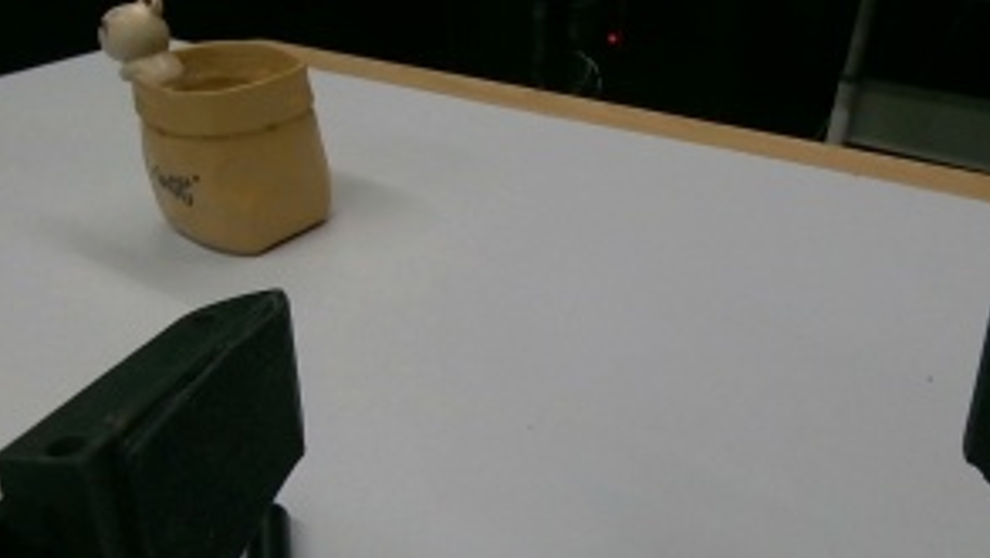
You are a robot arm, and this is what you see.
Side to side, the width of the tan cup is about 76mm.
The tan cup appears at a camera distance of 311mm.
